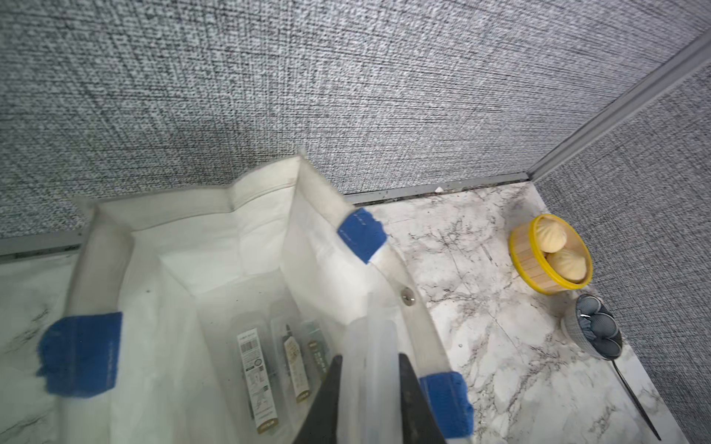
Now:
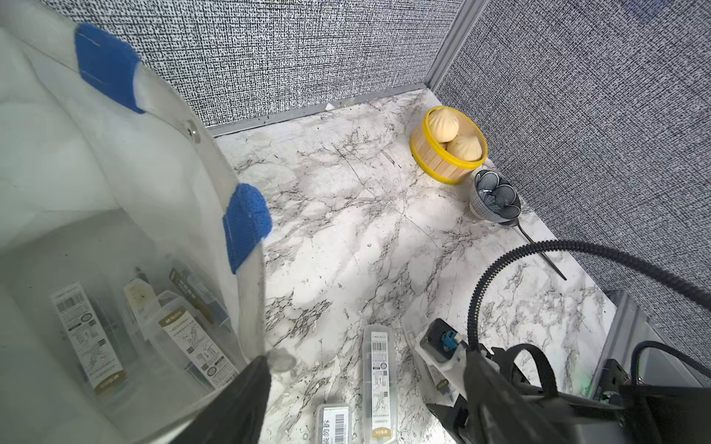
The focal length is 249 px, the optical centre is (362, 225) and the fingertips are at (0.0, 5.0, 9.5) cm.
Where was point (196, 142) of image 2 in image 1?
[407, 304]
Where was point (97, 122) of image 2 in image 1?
[323, 247]
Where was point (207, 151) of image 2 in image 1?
[417, 316]
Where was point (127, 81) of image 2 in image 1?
[372, 248]
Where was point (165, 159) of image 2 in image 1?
[360, 285]
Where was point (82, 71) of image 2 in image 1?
[340, 230]
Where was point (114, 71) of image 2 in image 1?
[366, 241]
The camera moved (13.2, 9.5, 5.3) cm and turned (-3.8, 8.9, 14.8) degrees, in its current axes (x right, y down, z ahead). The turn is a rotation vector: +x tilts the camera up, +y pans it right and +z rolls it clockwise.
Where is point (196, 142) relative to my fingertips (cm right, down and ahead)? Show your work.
Match in image 1: (407, 304)
Lens distortion: small
With the camera's turn undone = (407, 304) rotated by (3.8, -8.9, -14.8) degrees = (384, 276)
Shift in x = 384 − 196 = 188 px
Pixels from centre = 384 − 362 = 22 px
Depth = (focal length × move right − pixels from centre × move ahead) / shift = (249 × 13.2 − 22 × 5.3) / 188 = (3286.8 − 116.6) / 188 = 3170.2 / 188 = 16.9 cm
Right of the camera ≈ -11.3 cm
Down from the camera ≈ -5.3 cm
Offset = (right, down, depth) − fingertips = (-11.3, -5.3, 16.9) − (0.0, 5.0, 9.5) = (-11.3, -10.3, 7.4) cm
Would the fingertips close on that exact spot? no
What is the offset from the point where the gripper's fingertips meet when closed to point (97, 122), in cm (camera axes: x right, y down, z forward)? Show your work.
Match in image 1: (323, 247)
Lens distortion: small
With the camera's turn undone = (323, 247) rotated by (3.8, -8.9, -14.8) degrees = (288, 246)
Shift in x = 288 − 97 = 191 px
Pixels from centre = 288 − 362 = -74 px
Depth = (focal length × move right − pixels from centre × move ahead) / shift = (249 × 13.2 − (-74) × 5.3) / 191 = (3286.8 − (-392.2)) / 191 = 3679 / 191 = 19.3 cm
Right of the camera ≈ -20.6 cm
Down from the camera ≈ -7.5 cm
Offset = (right, down, depth) − fingertips = (-20.6, -7.5, 19.3) − (0.0, 5.0, 9.5) = (-20.6, -12.5, 9.8) cm
Would the fingertips close on that exact spot? no
